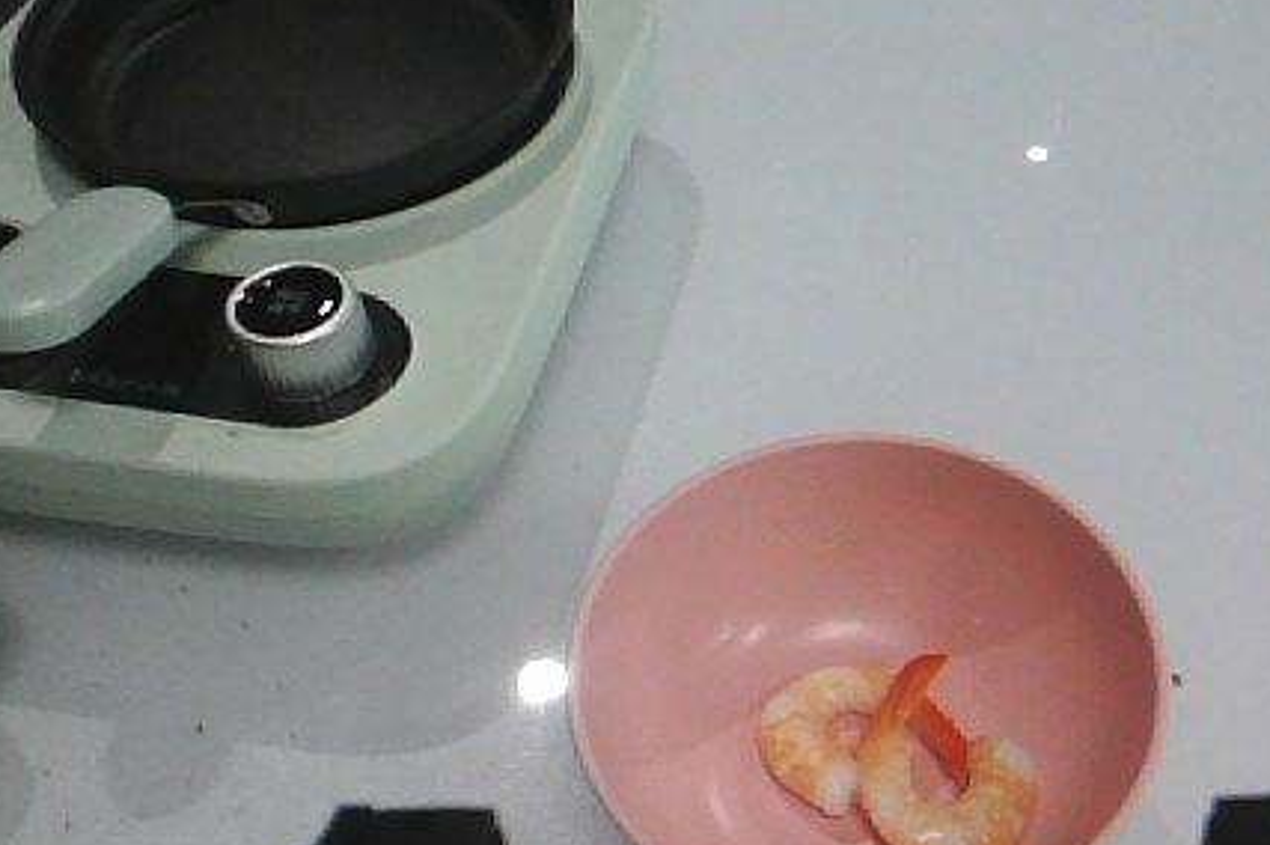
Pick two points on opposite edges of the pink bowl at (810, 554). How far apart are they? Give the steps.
True span ≈ 13.1 cm
Edge pixels: (572, 690), (1167, 690)
Span in pixels = 1167 - 572 = 595 px
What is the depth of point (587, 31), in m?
0.47
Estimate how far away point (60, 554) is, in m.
0.41
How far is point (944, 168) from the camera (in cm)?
52.9
